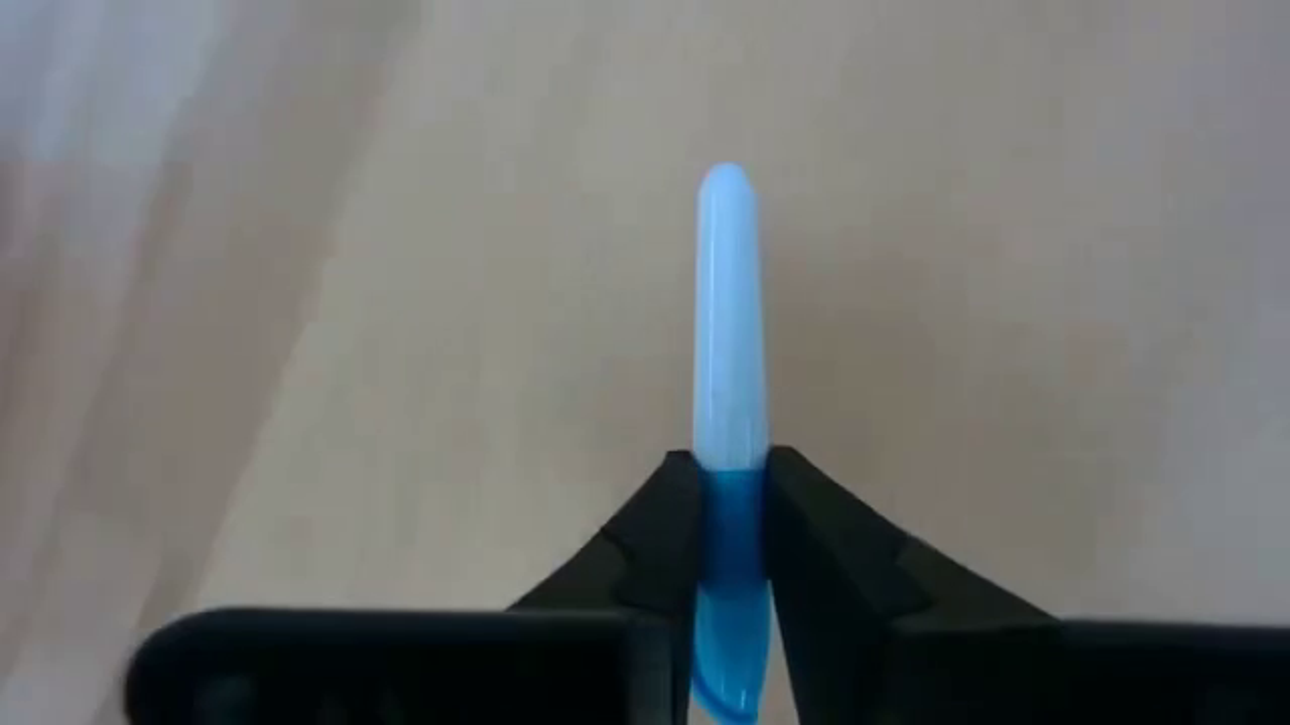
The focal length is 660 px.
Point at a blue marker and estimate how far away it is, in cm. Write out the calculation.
Location: (732, 436)
Edge pixels: (693, 442), (766, 443)
Size in the image = √((766 - 693)² + (443 - 442)²) = 73 px
Physical size ≈ 1.1 cm
Depth = focal length × physical size / size in the image = 660 × 1.1 / 73 = 9.9 cm
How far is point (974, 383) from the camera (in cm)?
13.8
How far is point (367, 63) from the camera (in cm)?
15.3
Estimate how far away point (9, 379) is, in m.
0.17
